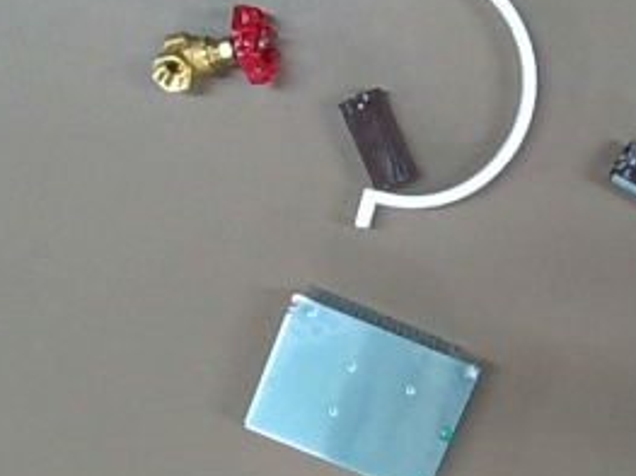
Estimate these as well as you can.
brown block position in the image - x=376, y=138
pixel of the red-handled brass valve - x=218, y=54
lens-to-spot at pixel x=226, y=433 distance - 67.2 centimetres
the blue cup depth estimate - no blue cup in view
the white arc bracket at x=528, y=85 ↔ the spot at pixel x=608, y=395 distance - 22.0 centimetres
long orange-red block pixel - not in the image
